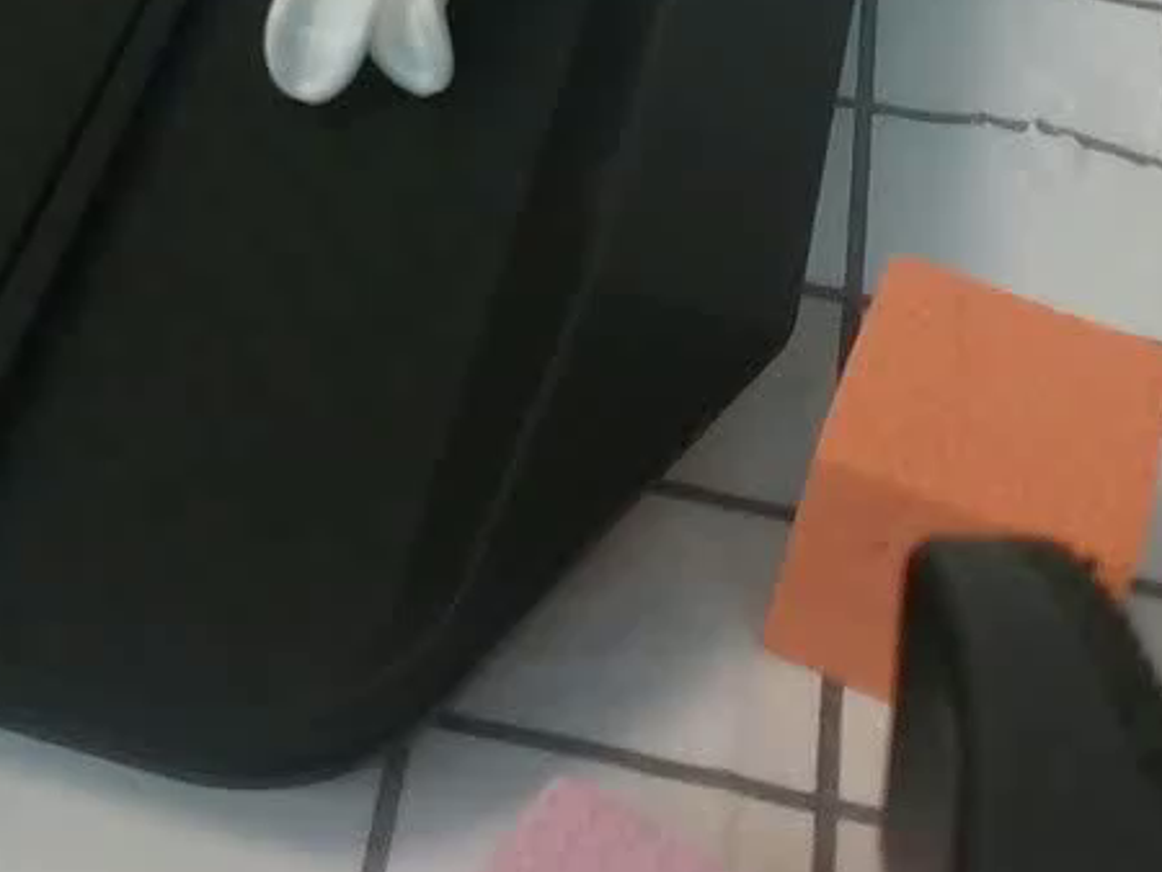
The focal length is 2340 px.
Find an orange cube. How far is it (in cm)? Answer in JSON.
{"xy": [951, 470], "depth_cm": 26.5}
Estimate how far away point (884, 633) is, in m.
0.275
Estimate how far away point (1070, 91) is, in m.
0.370
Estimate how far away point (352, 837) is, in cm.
26.3
